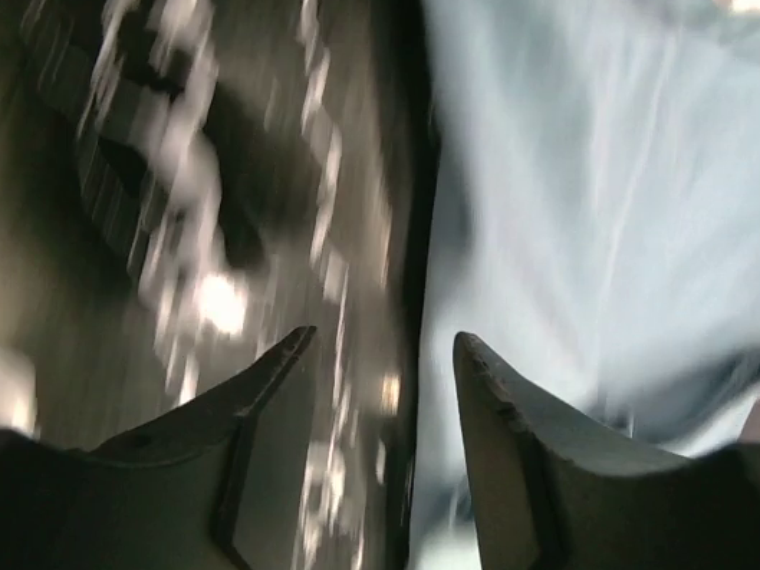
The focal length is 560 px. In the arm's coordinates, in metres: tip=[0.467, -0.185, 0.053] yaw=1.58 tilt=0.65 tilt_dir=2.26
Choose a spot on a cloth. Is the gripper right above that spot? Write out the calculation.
Cloth: at (644, 173)
Going straight down, the gripper lands at: (332, 289)
Offset right in the picture ~ 0.134 m
Offset up in the picture ~ 0.020 m
Picture right, in the arm's axes = (cos(yaw), sin(yaw)) = (cos(1.58), sin(1.58)) = (-0.009, 1.000)
Picture up, in the arm's axes = (-sin(yaw), cos(yaw)) = (-1.000, -0.009)
Move = offset right * picture right + offset up * picture up = 0.134 * (-0.009, 1.000) + 0.020 * (-1.000, -0.009) = (-0.021, 0.134) m
Goal = tip + move = (0.467, -0.185) + (-0.021, 0.134) = (0.446, -0.051) m
Distance to move = sqrt((-0.021)**2 + 0.134**2) = 0.136 m
Lined up (within 0.02 m)? 0.136 >= 0.02, so no
